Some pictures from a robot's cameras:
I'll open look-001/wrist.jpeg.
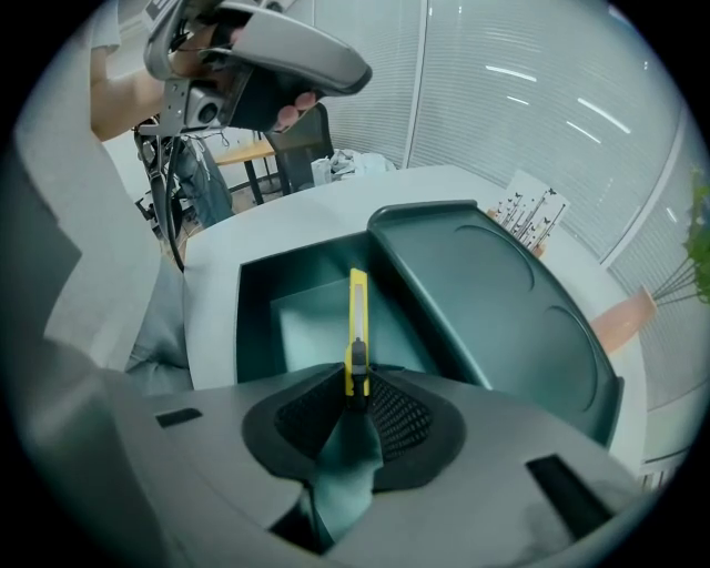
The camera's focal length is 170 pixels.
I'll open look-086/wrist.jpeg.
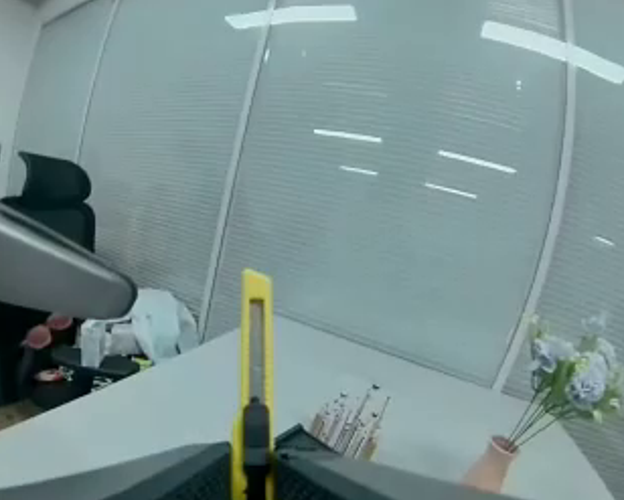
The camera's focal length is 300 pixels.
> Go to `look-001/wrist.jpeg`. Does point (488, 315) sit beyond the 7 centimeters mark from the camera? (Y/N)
Y
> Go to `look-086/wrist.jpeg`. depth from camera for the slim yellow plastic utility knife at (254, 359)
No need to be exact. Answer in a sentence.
Measured from the camera, the slim yellow plastic utility knife at (254, 359) is 12 centimeters away.
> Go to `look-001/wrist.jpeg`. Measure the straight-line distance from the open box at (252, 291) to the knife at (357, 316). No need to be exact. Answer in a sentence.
Taking depth into account, the open box at (252, 291) and the knife at (357, 316) are 9 centimeters apart.
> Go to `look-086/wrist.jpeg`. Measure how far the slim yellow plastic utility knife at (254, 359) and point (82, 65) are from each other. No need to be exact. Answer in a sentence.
The slim yellow plastic utility knife at (254, 359) and point (82, 65) sit about 233 centimeters from each other.
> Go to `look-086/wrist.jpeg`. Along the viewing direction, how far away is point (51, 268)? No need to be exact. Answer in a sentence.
Point (51, 268) sits 10 centimeters from the camera.
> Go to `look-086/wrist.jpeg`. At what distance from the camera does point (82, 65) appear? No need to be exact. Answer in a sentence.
Along the camera's viewing axis, point (82, 65) is 149 centimeters out.
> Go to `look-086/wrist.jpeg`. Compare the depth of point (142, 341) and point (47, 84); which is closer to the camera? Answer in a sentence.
Between point (142, 341) and point (47, 84), the one more in the foreground is point (142, 341).
